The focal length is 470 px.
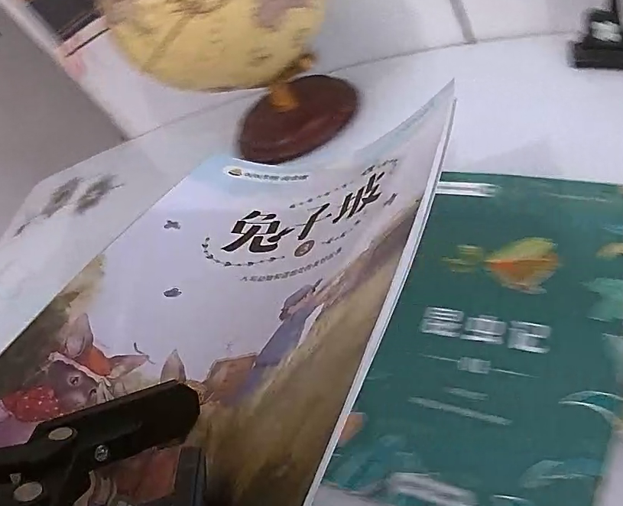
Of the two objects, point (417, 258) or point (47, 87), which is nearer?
point (417, 258)

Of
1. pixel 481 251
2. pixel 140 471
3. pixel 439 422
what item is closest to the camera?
pixel 140 471

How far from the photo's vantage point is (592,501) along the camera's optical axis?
0.159 metres

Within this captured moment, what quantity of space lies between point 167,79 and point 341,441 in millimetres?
305

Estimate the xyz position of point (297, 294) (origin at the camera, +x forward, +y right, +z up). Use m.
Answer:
(0.153, -0.004, -0.014)

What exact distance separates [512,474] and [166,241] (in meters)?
0.194

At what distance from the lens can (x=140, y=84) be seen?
1.900ft

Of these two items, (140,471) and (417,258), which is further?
(417,258)

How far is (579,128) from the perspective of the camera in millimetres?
312

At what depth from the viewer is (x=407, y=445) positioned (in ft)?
0.705

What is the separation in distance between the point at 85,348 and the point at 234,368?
67 millimetres

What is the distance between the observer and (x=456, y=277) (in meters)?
0.268

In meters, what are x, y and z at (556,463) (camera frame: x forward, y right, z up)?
(0.178, 0.116, -0.086)

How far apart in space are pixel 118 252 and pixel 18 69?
1856 mm

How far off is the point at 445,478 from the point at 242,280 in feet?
0.428

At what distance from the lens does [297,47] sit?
14.46 inches

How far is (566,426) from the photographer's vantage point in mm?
187

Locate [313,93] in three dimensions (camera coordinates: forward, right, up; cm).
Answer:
(45.9, 0.7, 16.1)

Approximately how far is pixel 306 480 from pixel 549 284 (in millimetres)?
204

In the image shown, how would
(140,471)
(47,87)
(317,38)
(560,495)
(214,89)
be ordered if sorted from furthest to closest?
1. (47,87)
2. (317,38)
3. (214,89)
4. (560,495)
5. (140,471)

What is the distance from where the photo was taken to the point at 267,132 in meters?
0.452

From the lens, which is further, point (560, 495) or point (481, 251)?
point (481, 251)

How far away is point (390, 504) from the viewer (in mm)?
198
